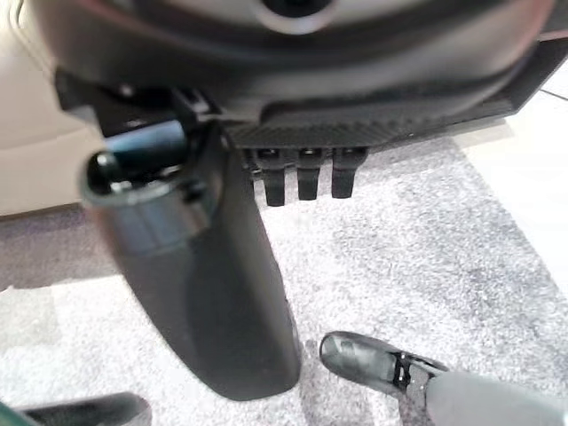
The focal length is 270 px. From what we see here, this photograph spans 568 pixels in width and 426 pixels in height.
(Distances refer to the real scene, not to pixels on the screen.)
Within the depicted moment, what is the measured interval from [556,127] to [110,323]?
971 mm

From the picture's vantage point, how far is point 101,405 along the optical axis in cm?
32.5

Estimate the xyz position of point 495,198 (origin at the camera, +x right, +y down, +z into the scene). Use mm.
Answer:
(410, -41, 512)

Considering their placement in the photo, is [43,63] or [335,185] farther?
[43,63]

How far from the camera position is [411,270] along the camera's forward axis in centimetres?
46.5

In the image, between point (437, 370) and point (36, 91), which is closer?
point (36, 91)

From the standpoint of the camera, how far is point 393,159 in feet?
1.832

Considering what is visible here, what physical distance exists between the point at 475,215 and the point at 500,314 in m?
0.177

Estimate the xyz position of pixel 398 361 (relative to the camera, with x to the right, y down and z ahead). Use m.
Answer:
(0.161, 0.196, 0.369)

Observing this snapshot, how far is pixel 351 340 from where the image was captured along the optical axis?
1.336 ft

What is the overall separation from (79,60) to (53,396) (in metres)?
0.563

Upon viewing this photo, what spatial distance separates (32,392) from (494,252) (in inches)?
31.25

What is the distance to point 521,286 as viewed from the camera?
1.457ft

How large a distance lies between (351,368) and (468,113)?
0.548 metres

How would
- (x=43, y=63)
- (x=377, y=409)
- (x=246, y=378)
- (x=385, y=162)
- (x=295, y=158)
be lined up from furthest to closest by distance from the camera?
(x=385, y=162), (x=377, y=409), (x=43, y=63), (x=295, y=158), (x=246, y=378)

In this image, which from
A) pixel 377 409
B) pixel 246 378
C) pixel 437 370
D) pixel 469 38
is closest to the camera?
pixel 469 38

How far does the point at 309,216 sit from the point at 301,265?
3.83 inches

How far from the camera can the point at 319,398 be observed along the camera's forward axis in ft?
1.291

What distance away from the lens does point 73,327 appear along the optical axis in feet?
1.463

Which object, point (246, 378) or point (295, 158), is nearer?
point (246, 378)

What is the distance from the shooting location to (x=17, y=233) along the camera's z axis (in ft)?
1.707

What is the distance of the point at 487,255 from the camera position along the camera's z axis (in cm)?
46.8

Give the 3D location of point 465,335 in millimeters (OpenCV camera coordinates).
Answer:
(289, 181, 419)
